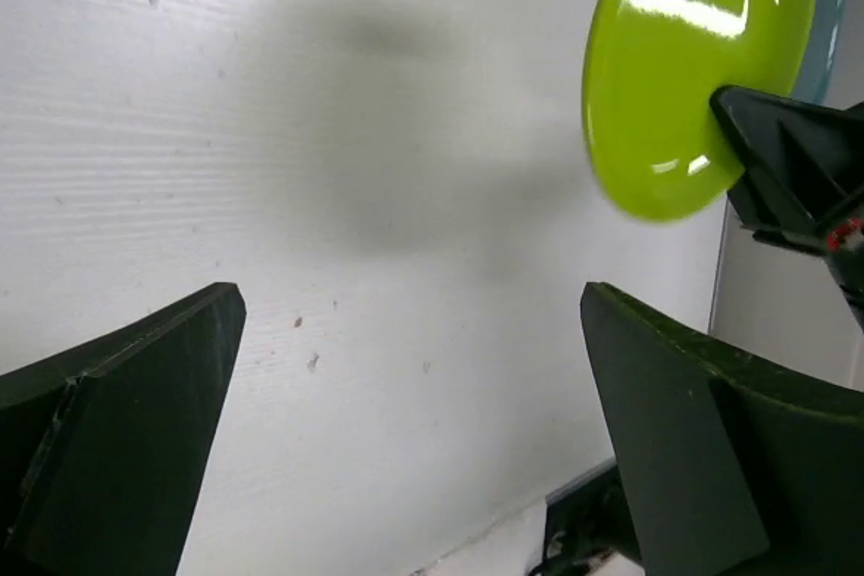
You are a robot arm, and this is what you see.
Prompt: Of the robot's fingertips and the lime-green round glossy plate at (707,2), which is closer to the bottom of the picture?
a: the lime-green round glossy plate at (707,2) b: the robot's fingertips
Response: b: the robot's fingertips

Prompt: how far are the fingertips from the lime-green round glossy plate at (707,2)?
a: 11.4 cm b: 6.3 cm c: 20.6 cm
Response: c: 20.6 cm

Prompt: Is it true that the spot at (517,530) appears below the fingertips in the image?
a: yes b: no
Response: a: yes

